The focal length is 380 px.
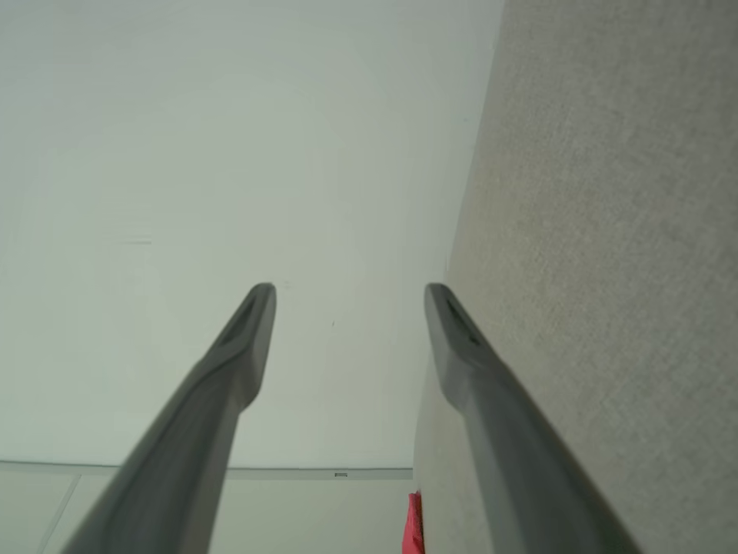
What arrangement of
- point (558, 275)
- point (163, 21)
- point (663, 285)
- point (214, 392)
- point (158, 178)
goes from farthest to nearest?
point (158, 178)
point (163, 21)
point (558, 275)
point (663, 285)
point (214, 392)

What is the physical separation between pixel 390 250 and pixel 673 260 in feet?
1.742

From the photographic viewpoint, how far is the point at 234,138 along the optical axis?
0.547 metres

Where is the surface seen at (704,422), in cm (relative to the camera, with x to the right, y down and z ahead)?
(11.8, 5.2, 13.5)

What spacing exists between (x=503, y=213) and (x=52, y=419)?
1.110 m

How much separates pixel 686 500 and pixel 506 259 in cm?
16.6

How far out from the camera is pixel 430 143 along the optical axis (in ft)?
1.869

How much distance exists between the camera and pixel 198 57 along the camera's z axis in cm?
48.5

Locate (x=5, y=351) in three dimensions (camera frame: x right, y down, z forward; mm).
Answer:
(-780, 161, 738)

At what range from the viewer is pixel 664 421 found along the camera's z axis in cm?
15.0

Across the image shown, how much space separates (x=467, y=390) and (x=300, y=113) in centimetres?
53.6

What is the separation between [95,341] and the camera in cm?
71.9

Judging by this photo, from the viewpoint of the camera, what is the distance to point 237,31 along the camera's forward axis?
1.548 ft

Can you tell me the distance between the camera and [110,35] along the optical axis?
45.9 cm

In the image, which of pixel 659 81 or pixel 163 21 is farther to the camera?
pixel 163 21

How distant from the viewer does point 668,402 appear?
0.149 meters

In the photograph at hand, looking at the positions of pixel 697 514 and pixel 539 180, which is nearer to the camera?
pixel 697 514

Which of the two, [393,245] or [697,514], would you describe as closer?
[697,514]

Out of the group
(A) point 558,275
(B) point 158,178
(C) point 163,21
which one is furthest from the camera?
(B) point 158,178

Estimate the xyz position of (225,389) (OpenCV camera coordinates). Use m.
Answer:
(-0.029, 0.023, 0.075)

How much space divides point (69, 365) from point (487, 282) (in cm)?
87.9

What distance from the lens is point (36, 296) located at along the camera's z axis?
661 millimetres

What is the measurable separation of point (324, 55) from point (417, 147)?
0.184 metres
